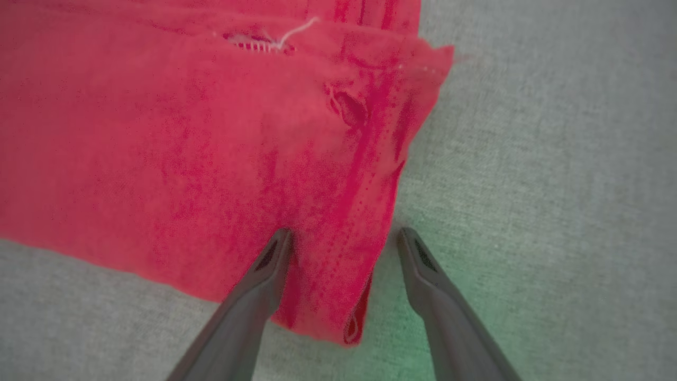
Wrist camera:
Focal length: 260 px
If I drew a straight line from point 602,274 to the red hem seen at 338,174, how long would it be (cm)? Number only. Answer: 11.2
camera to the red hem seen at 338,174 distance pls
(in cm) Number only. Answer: 9.8
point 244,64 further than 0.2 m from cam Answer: No
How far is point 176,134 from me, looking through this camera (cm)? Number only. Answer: 10.3
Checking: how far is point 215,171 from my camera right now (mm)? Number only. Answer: 101
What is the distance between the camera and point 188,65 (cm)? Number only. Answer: 10.4
